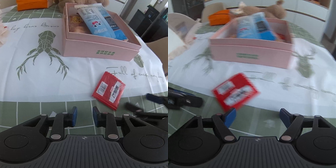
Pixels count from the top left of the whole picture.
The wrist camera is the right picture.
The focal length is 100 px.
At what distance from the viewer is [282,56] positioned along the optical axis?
19.2 centimetres

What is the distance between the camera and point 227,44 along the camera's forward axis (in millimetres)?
197

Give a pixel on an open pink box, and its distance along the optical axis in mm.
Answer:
(250, 54), 207 mm

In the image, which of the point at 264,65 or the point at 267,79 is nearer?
the point at 267,79

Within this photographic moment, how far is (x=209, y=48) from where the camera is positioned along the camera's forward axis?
0.955 feet

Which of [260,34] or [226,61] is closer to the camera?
[260,34]

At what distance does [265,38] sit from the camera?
0.20 meters

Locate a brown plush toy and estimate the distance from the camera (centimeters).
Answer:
(269, 10), 32.7 centimeters

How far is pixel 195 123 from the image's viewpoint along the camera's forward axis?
0.244 feet

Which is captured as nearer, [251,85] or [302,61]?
[251,85]

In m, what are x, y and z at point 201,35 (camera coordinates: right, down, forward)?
(-0.252, -0.242, 0.384)

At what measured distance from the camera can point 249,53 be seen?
204 mm

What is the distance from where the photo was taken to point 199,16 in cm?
108.0

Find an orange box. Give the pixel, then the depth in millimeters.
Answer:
[217, 18], 401 millimeters

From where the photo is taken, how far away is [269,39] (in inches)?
7.71

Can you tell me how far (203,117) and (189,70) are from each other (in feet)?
0.51

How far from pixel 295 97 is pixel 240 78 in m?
0.12

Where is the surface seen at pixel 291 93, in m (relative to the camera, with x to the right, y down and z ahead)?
(0.078, 0.018, 0.178)

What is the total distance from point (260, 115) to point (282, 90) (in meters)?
0.07

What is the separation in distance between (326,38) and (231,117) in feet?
11.11
